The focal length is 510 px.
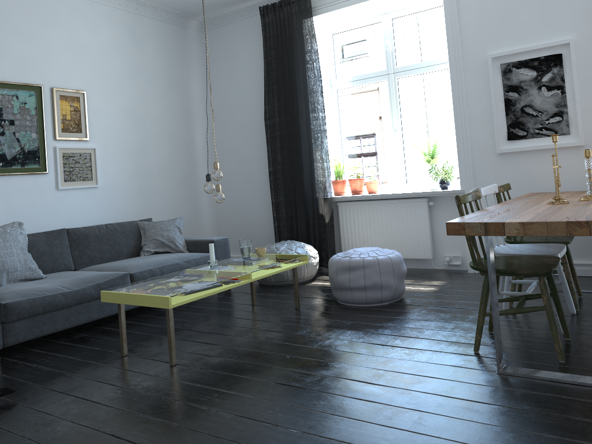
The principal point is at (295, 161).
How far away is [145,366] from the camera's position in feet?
9.36

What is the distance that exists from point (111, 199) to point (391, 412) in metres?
3.94

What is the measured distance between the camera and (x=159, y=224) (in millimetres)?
4968

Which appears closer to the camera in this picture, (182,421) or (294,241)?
(182,421)

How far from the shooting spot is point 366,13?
560cm

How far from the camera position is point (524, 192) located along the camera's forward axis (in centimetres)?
444

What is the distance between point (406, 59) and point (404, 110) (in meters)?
0.56

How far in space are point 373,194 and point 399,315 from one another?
1935 mm

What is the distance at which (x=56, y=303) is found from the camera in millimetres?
3417

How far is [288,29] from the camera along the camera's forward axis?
5646 millimetres

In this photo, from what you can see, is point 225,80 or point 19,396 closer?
point 19,396

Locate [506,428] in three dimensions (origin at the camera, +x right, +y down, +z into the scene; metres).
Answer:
(0.77, 0.98, 1.87)

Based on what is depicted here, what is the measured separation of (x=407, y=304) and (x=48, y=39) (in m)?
4.00

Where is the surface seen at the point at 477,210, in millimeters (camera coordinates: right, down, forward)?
(1068, 287, 2990)

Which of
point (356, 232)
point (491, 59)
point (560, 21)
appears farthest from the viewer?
point (356, 232)

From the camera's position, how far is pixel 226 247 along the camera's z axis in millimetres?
4890

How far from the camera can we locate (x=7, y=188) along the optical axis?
14.3ft

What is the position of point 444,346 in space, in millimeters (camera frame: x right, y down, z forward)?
(813, 1015, 2790)

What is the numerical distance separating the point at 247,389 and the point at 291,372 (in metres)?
0.26

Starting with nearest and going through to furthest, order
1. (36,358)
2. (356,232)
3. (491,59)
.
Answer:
1. (36,358)
2. (491,59)
3. (356,232)

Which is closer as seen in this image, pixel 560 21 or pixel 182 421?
pixel 182 421

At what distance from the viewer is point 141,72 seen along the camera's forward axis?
5.69 m

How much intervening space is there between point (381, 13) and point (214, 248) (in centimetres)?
312
